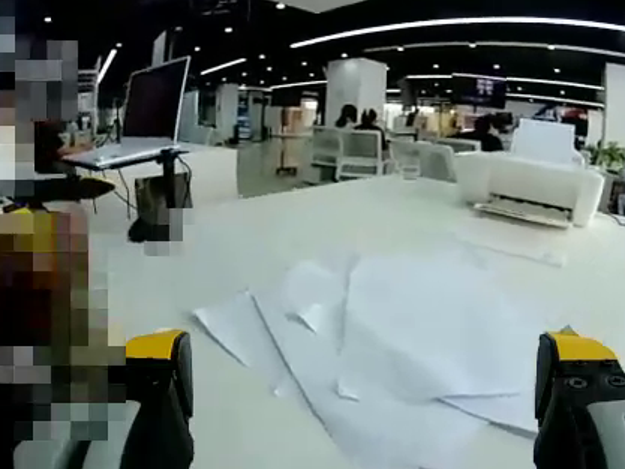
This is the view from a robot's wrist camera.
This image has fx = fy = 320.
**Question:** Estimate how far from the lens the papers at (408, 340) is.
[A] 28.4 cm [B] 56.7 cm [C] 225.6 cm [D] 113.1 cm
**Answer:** A

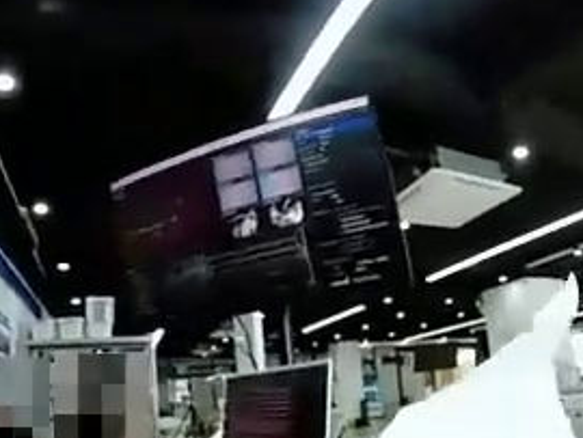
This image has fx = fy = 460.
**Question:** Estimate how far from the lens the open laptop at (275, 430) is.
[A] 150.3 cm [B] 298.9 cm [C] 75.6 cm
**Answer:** C

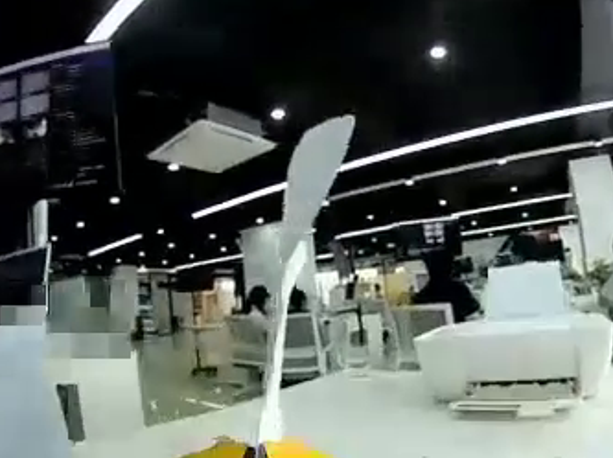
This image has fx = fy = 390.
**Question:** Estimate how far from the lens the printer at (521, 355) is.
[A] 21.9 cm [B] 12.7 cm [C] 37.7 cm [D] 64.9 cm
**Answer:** D

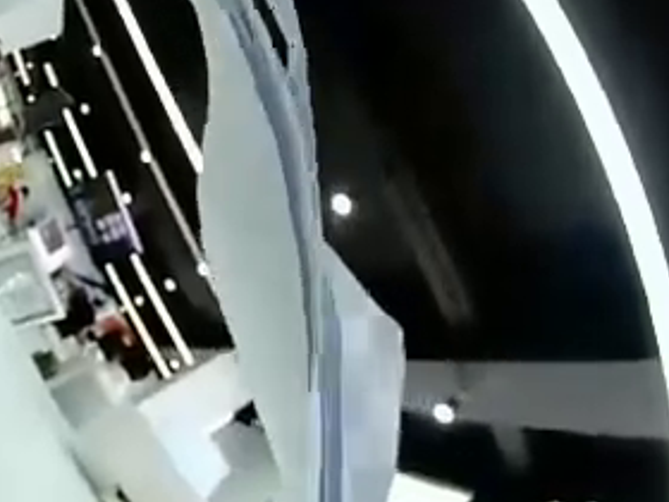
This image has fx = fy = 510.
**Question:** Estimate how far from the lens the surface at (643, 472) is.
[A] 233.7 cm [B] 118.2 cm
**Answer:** A

